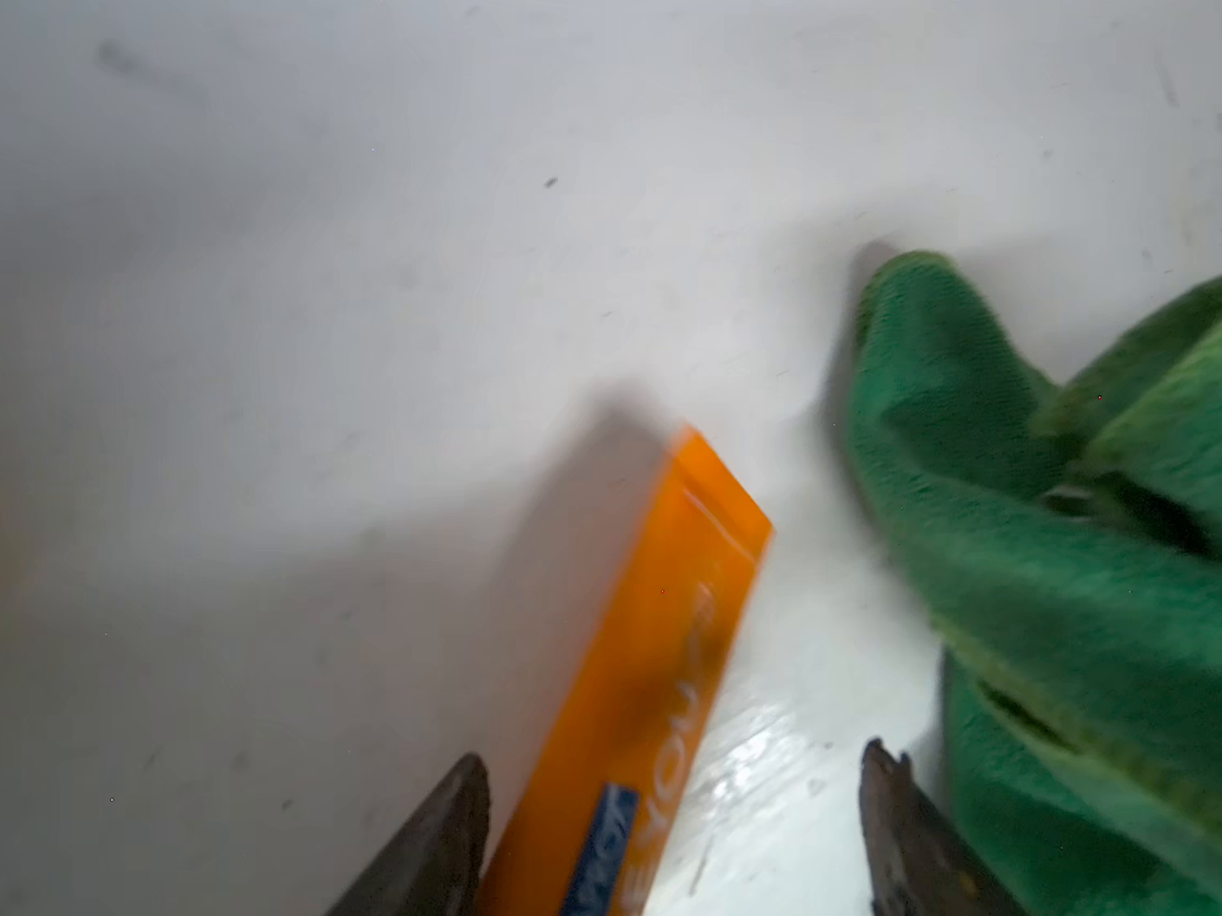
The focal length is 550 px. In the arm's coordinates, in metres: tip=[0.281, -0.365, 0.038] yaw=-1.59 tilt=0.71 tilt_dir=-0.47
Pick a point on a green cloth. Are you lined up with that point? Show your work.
Green cloth: pixel (1159, 621)
Where the gripper would land, going straight down: (657, 761)
Error right in the image ≈ 0.067 m
Error up in the image ≈ 0.025 m
Image right, in the arm's axes = (cos(yaw), sin(yaw)) = (cos(-1.59), sin(-1.59)) = (-0.019, -1.000)
Image up, in the arm's axes = (-sin(yaw), cos(yaw)) = (1.000, -0.019)
Move = error right × image right + error up × image up = 0.067 × (-0.019, -1.000) + 0.025 × (1.000, -0.019) = (0.024, -0.067) m
New position = tip + move = (0.281, -0.365) + (0.024, -0.067) = (0.305, -0.432) m
Length of the move = √(0.024² + (-0.067)²) = 0.071 m
Lined up (within 0.02 m)? 0.071 ≥ 0.02, so no
